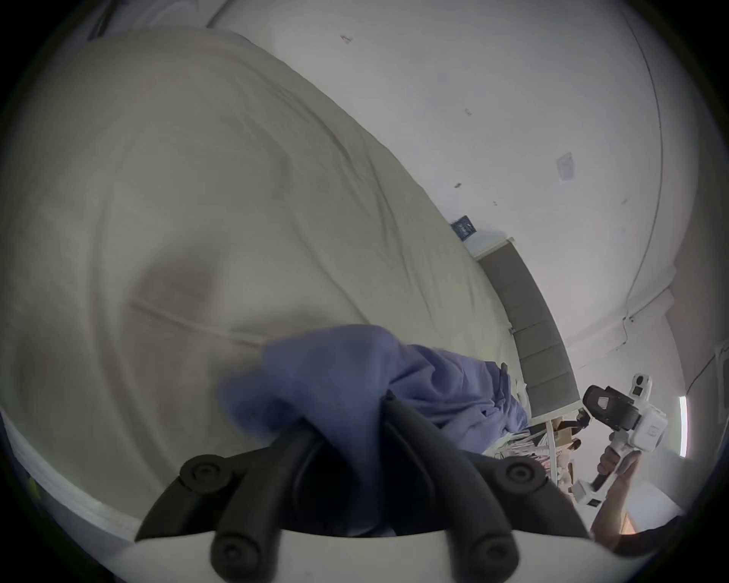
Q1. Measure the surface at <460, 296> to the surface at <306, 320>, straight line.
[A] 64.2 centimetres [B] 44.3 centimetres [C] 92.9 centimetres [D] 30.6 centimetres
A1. B

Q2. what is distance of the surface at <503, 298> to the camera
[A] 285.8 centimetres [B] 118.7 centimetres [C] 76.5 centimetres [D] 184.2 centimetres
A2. B

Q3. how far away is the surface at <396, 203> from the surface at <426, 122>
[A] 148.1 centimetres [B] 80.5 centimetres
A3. B

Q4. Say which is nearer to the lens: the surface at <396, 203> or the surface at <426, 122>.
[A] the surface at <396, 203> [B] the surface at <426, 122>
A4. A

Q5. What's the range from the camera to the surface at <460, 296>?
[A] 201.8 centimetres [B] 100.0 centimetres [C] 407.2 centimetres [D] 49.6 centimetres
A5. D

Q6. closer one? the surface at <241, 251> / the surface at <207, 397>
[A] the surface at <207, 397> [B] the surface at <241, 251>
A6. A

